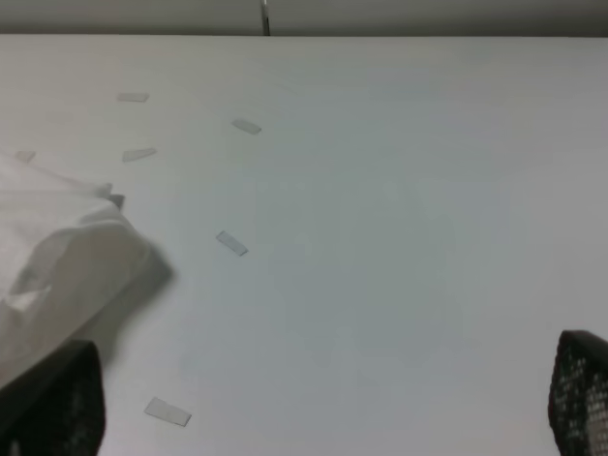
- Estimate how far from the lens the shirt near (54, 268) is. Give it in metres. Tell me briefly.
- The distance between the lens and the shirt near (54, 268) is 0.357 m.
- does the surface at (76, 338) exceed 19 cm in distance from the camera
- yes
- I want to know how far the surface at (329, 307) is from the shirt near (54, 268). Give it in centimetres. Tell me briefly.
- Straight-line distance, the surface at (329, 307) to the shirt near (54, 268): 17.9 cm.
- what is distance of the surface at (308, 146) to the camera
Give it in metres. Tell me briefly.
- The distance between the lens and the surface at (308, 146) is 0.534 m.
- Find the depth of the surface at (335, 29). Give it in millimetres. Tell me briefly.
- From the viewpoint of this photo, the surface at (335, 29) is 679 mm away.
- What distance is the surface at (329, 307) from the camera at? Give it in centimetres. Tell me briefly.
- The surface at (329, 307) has a depth from the camera of 40.5 cm.
